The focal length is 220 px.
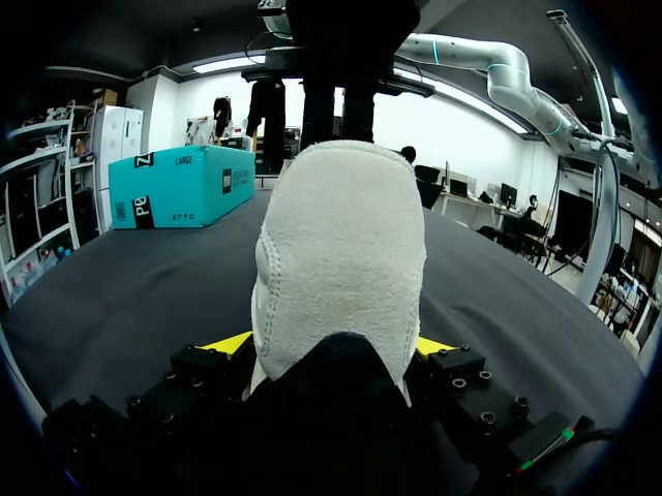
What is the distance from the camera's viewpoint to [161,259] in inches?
8.94

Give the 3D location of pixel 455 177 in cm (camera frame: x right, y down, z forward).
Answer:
(208.1, -125.4, 301.2)

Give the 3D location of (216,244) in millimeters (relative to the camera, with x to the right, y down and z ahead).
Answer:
(-166, -13, 293)

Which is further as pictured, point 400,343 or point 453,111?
point 453,111

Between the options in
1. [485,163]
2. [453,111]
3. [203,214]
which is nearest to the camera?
[203,214]

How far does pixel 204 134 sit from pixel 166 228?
3322 mm

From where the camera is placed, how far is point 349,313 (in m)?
0.066

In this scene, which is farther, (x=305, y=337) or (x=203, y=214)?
(x=203, y=214)

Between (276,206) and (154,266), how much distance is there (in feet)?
0.810

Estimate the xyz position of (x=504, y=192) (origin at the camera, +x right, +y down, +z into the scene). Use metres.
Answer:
(3.312, -1.148, 3.036)

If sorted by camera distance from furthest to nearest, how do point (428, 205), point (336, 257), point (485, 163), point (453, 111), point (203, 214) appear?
point (485, 163)
point (453, 111)
point (428, 205)
point (203, 214)
point (336, 257)

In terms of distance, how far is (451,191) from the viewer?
2.944 meters

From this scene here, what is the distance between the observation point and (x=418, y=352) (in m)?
0.081

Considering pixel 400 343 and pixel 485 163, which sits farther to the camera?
pixel 485 163

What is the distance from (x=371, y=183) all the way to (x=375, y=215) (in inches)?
0.42

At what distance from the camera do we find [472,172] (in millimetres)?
3135

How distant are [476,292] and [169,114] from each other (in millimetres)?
4132

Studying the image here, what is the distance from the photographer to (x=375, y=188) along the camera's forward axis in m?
0.067

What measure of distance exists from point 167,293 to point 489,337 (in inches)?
11.98

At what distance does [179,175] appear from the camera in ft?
1.015

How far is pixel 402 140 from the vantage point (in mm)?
2927

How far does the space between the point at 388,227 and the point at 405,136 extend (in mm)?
3567

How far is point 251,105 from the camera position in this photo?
1685 mm
